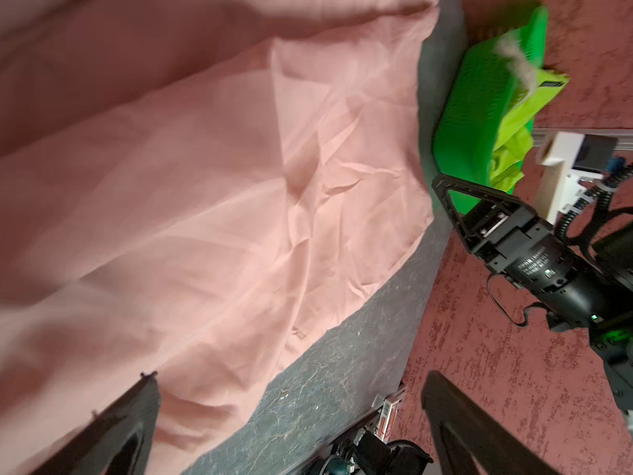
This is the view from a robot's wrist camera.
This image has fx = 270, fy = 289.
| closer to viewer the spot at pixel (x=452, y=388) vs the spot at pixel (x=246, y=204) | the spot at pixel (x=452, y=388) |
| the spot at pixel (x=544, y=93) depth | 56.1 centimeters |
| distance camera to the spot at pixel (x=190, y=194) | 10.7 centimeters |
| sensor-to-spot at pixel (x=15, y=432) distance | 8.8 centimeters |
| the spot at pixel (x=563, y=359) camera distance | 67.4 centimeters |
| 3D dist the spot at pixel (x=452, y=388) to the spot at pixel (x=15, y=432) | 15.4 centimeters |
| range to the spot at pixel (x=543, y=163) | 30.1 centimeters |
